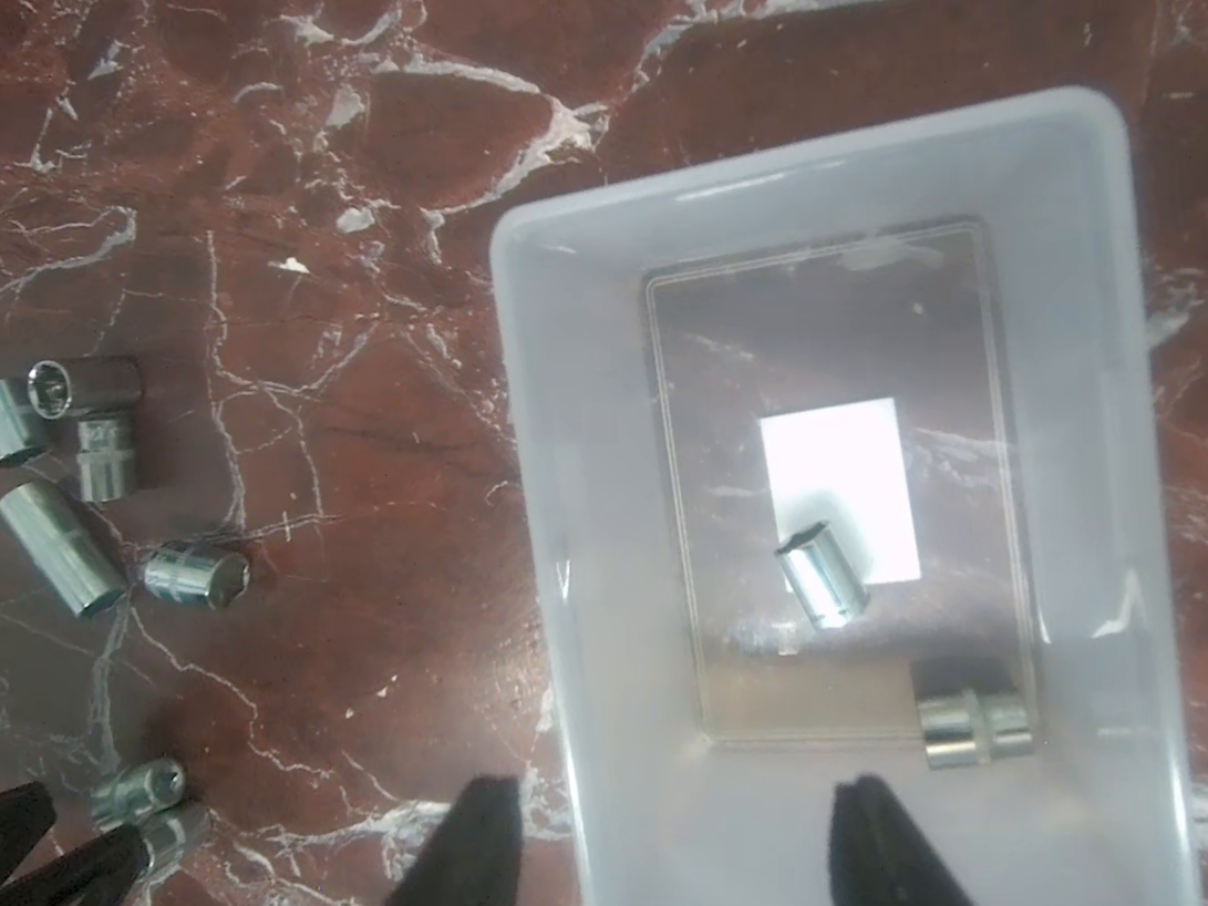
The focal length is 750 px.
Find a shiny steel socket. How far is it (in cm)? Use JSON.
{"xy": [13, 433], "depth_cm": 25.5}
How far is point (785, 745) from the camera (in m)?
0.208
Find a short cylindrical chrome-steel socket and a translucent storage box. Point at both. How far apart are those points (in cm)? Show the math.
Short cylindrical chrome-steel socket: at (35, 512), depth ≈ 25.6 cm
Translucent storage box: at (833, 331), depth ≈ 19.8 cm
Gap across the image ≈ 26.6 cm
Depth gap = 25.6 - 19.8 = 5.8 cm
Straight-line distance = sqrt(gap across the image^2 + depth gap^2) = sqrt(26.6^2 + 5.8^2) = 27.2 cm
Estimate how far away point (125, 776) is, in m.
0.257
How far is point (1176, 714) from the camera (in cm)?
12.2
